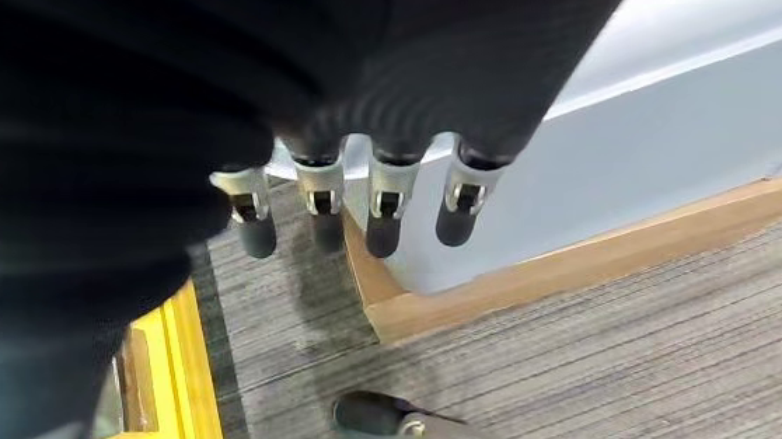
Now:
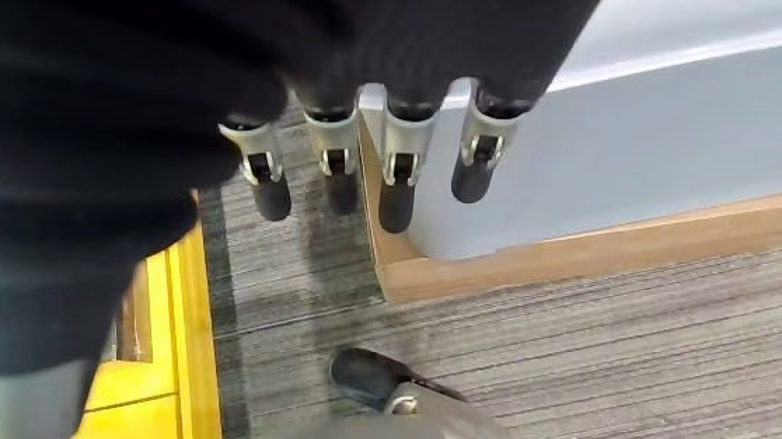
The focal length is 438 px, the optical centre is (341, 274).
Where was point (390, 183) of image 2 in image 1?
moved
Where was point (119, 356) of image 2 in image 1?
[126, 429]
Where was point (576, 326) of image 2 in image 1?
[566, 340]
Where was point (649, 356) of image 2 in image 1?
[640, 360]
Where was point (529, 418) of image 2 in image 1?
[536, 438]
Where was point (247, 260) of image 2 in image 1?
[242, 318]
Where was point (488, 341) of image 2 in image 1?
[484, 366]
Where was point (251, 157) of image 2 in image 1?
moved
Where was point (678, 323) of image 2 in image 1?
[662, 324]
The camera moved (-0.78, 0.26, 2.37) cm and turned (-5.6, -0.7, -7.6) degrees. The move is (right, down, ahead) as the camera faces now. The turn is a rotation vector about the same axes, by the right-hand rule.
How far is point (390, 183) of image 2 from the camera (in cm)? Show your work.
In image 1: it moved, so can't triangulate
Depth by eye ≈ 18.7 cm
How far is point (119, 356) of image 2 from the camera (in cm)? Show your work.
In image 1: (126, 429)
Lens distortion: small
Without the rotation = (126, 429) rotated by (5.6, 0.7, 7.6) degrees = (123, 354)
Shift in x = 123 − 119 = 4 px, too small to triangulate
Depth by eye ≈ 36.5 cm
